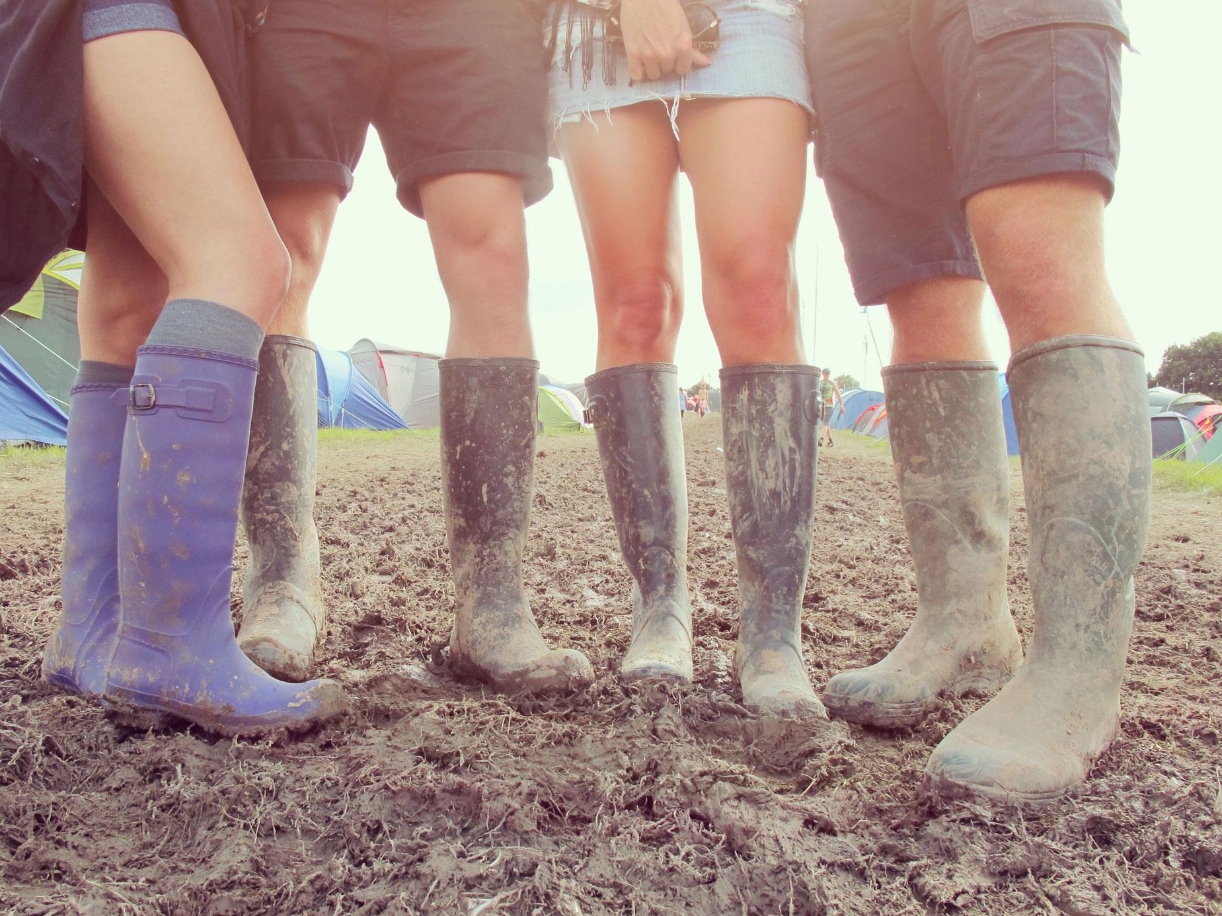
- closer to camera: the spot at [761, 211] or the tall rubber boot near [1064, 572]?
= tall rubber boot near [1064, 572]
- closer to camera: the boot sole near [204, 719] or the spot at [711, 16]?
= boot sole near [204, 719]
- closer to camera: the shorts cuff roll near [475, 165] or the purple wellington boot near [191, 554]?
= purple wellington boot
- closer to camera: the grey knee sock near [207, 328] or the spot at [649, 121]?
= grey knee sock near [207, 328]
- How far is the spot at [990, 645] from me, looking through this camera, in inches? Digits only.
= 48.7
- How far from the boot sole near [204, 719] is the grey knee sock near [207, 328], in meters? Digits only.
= 0.382
